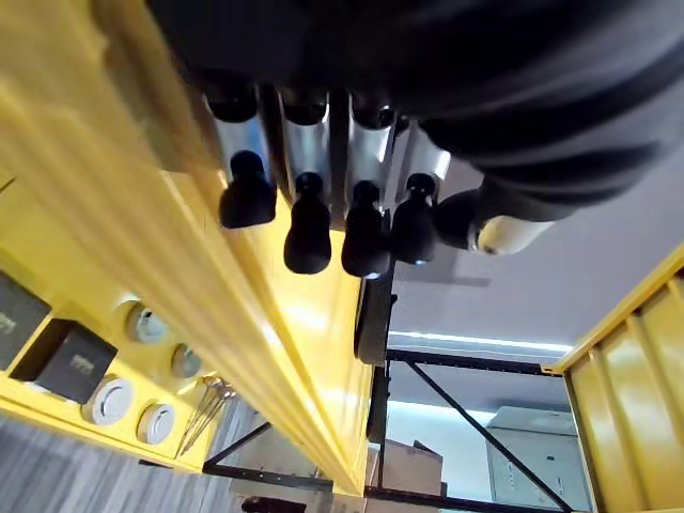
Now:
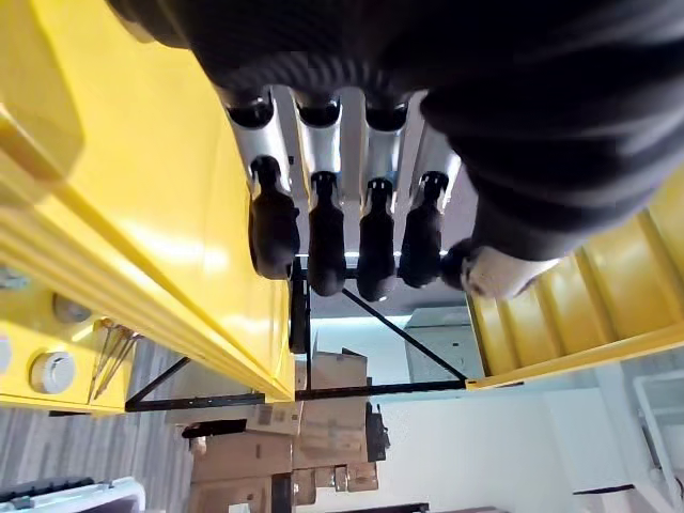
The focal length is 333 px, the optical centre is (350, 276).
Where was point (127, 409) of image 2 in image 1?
[204, 470]
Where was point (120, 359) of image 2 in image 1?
[209, 418]
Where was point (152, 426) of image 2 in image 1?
[217, 492]
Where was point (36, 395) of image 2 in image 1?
[138, 444]
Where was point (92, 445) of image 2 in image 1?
[165, 500]
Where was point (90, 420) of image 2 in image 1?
[168, 474]
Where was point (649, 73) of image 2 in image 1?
on the gripper
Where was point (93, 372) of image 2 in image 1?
[186, 428]
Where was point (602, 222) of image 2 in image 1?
on the gripper
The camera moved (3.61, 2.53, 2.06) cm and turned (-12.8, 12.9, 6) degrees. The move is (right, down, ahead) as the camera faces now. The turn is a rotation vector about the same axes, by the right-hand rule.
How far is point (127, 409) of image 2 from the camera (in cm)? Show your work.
Match in image 1: (204, 470)
Lens distortion: small
Corrected for the turn = (204, 470) rotated by (12.8, -12.9, -6) degrees = (145, 415)
Parallax in x = 145 - 127 = 18 px
Pixels from centre = 145 - 350 = -205 px
Depth = (focal length * move right - pixels from centre * move ahead) / parallax = (333 * 3.61 - (-205) * 2.06) / 18 = (1202.13 - (-422.3)) / 18 = 1624.43 / 18 = 90.2 cm
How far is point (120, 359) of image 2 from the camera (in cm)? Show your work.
Match in image 1: (209, 418)
Lens distortion: small
Corrected for the turn = (209, 418) rotated by (12.8, -12.9, -6) degrees = (138, 366)
Parallax in x = 138 - 120 = 18 px
Pixels from centre = 138 - 350 = -212 px
Depth = (focal length * move right - pixels from centre * move ahead) / parallax = (333 * 3.61 - (-212) * 2.06) / 18 = (1202.13 - (-436.72)) / 18 = 1638.85 / 18 = 91.0 cm
